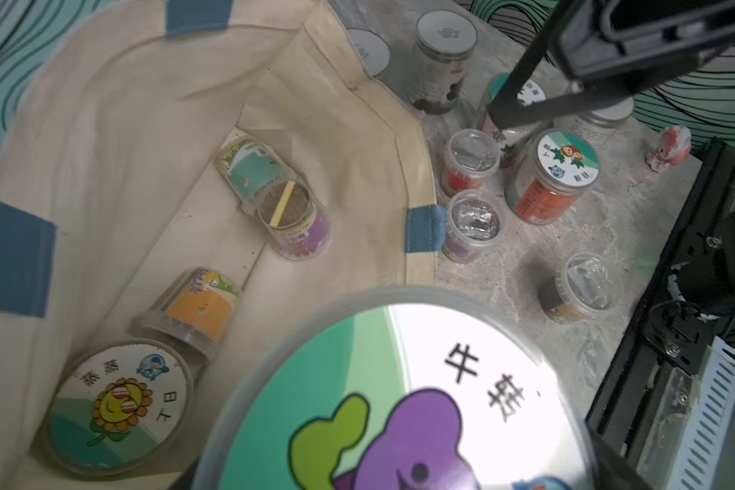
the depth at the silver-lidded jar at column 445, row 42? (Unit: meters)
0.443
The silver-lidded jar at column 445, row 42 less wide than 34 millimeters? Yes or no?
No
